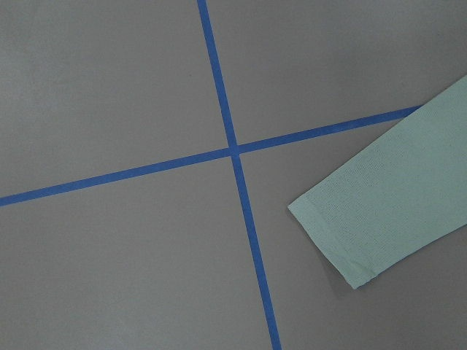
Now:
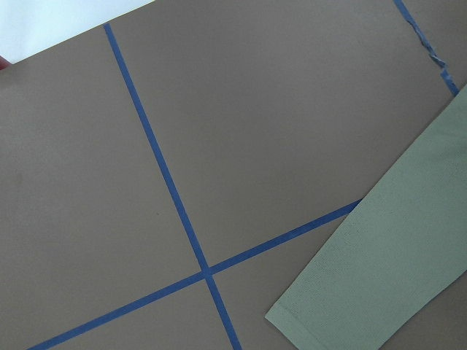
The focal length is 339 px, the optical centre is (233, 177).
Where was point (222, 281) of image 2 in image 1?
[249, 162]
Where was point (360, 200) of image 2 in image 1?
[420, 105]
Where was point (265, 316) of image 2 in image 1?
[289, 206]
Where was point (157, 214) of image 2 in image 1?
[191, 76]
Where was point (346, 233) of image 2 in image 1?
[396, 138]
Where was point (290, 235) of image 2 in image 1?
[334, 128]
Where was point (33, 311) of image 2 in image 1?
[37, 155]
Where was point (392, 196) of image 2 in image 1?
[456, 109]
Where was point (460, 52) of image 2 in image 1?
out of view
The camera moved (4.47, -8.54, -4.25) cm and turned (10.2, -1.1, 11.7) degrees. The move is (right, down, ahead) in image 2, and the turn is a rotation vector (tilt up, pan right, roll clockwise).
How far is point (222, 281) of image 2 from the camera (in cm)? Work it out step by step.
In image 1: (249, 162)
Lens distortion: small
Without the rotation = (249, 162) rotated by (-10.2, 1.1, -11.7) degrees = (258, 219)
Shift in y = 219 − 281 = -62 px
Pixels from centre = 219 − 177 = 42 px
Depth = (focal length × move down − pixels from centre × move ahead) / shift = (339 × (-8.54) − 42 × (-4.25)) / (-62) = (-2895.06 − (-178.5)) / (-62) = -2716.56 / (-62) = 43.8 cm
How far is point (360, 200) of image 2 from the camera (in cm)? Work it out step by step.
In image 1: (420, 105)
Lens distortion: small
Without the rotation = (420, 105) rotated by (-10.2, 1.1, -11.7) degrees = (410, 130)
Shift in y = 130 − 200 = -70 px
Pixels from centre = 130 − 177 = -47 px
Depth = (focal length × move down − pixels from centre × move ahead) / shift = (339 × (-8.54) − (-47) × (-4.25)) / (-70) = (-2895.06 − 199.75) / (-70) = -3094.81 / (-70) = 44.2 cm
